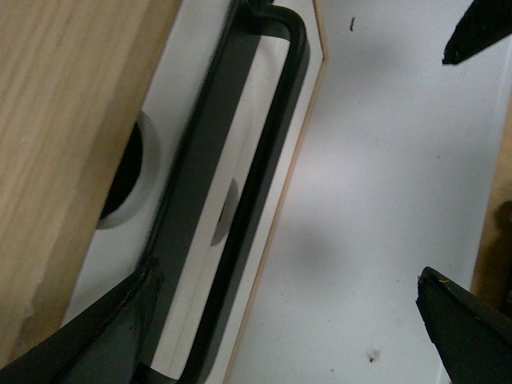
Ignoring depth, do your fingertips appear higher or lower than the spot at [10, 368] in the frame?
higher
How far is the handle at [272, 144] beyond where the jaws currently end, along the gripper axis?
approx. 1.6 inches
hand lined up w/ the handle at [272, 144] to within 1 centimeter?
nope
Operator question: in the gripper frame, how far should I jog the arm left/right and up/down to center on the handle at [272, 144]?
left 0.1 inches and up 1.0 inches
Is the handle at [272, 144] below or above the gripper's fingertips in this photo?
above
